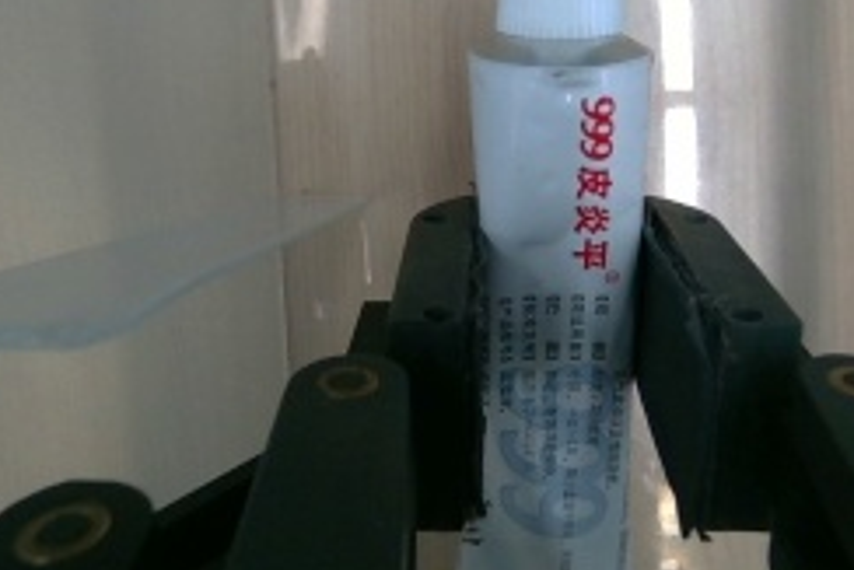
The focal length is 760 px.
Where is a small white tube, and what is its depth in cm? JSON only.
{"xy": [558, 68], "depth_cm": 8.4}
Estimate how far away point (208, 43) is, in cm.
13.1
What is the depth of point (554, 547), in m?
0.095
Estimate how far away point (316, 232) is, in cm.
13.5
